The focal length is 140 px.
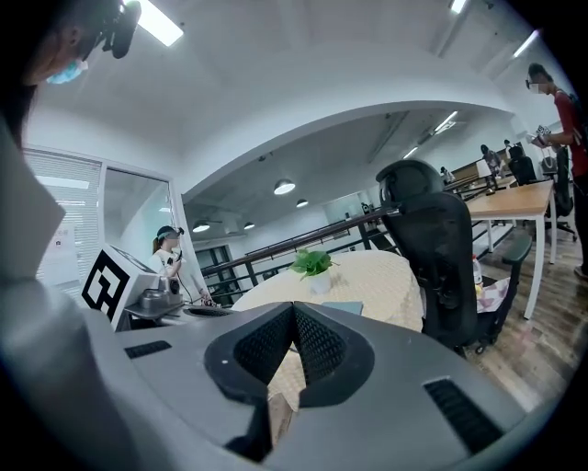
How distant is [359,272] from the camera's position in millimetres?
618

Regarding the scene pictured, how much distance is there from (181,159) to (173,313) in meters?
2.58

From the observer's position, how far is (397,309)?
300 mm

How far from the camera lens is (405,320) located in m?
0.30

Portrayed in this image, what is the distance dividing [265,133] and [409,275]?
1.77m

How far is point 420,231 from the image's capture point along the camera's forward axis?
0.41 metres

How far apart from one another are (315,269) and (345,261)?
391mm

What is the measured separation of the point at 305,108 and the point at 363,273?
69.08 inches

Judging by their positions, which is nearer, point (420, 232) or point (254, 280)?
point (420, 232)

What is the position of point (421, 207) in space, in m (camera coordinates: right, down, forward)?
(0.385, -0.078, 0.324)

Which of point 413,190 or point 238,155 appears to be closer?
point 413,190

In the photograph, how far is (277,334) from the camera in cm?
8.1

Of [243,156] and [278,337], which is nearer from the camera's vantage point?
[278,337]

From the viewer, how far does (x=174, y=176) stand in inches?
60.37

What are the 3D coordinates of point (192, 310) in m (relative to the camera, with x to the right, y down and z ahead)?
(-0.117, 0.090, 0.128)

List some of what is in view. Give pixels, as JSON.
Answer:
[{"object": "notebook", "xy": [341, 306]}]

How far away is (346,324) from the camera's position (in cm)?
6.7

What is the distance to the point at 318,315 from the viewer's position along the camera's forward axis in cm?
8.3
